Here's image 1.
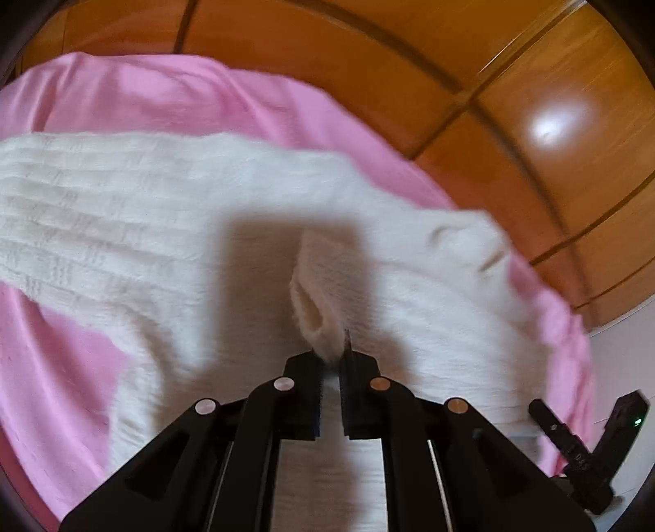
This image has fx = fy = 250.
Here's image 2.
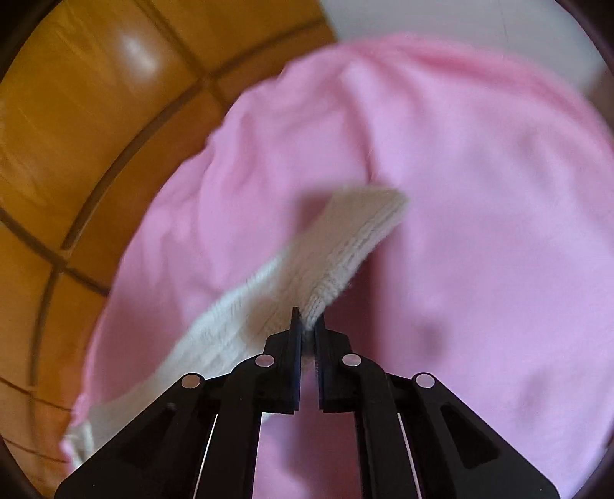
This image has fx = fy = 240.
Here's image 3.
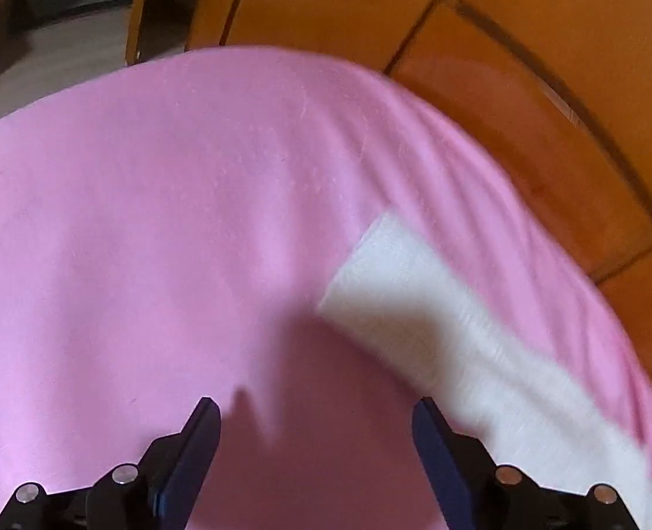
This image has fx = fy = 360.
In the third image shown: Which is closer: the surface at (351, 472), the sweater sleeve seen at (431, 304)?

The surface at (351, 472)

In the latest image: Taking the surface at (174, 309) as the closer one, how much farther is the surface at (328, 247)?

0.044 m

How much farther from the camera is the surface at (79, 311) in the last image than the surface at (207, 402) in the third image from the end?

0.048 m

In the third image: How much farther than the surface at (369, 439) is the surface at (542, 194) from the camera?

0.220 m

